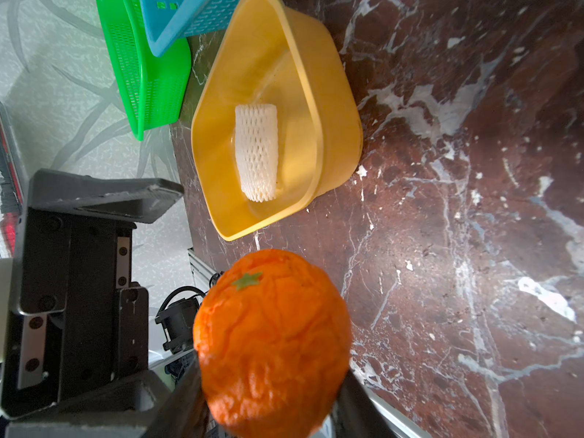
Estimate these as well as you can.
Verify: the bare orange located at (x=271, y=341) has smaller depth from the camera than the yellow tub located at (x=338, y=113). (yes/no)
yes

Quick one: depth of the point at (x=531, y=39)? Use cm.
Close to 13.6 cm.

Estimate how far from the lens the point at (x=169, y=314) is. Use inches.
That's 17.7 in.

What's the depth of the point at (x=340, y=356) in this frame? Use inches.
Close to 3.0 in.

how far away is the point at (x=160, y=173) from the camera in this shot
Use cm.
I'd estimate 69.1 cm.

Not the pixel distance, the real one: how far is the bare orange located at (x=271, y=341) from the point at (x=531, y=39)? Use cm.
Best guess: 18.2 cm.

